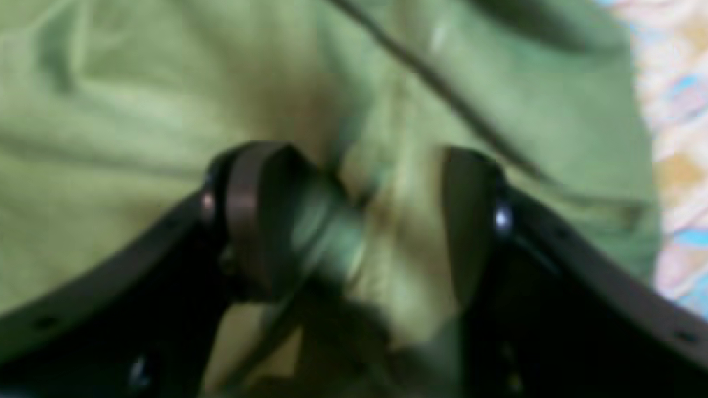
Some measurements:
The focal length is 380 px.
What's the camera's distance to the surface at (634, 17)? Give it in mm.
Approx. 119mm

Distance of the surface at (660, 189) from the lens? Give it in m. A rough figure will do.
Approx. 0.12m

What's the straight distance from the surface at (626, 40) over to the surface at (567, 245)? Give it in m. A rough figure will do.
Approx. 0.09m

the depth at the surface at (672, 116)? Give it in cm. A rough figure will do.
Approx. 12cm

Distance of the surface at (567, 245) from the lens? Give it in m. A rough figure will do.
Approx. 0.07m

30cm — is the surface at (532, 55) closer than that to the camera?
Yes

